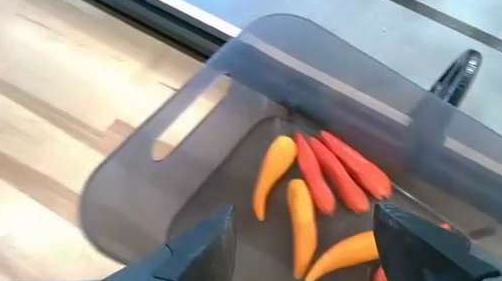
What distance lies between the red pepper near (353, 195) and the tips of the gripper?
Measured from the fingertips, the red pepper near (353, 195) is 0.100 meters away.

